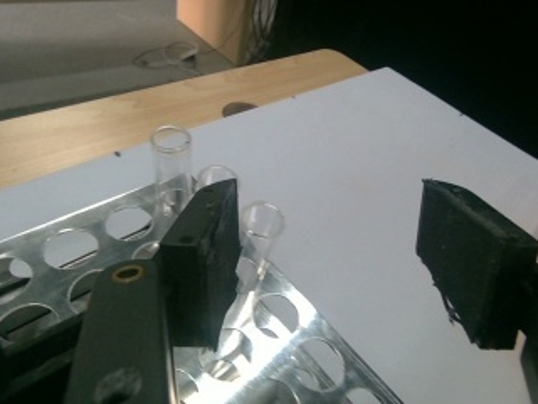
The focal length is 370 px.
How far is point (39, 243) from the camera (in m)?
0.14
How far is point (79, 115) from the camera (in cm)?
33.4
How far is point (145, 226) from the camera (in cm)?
15.4
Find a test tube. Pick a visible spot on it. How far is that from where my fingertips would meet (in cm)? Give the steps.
Where the fingertips would meet: at (325, 222), depth ≈ 11.2 cm
Test tube: at (170, 138), depth ≈ 13.9 cm
Forward = object depth - fingertip depth = 13.9 - 11.2 = 2.7 cm
Right of the fingertips ≈ -5.6 cm
Down from the fingertips ≈ -3.0 cm
Total distance = √(forward² + right² + down²) = √(2.7² + (-5.6)² + (-3.0)²) = 6.9 cm
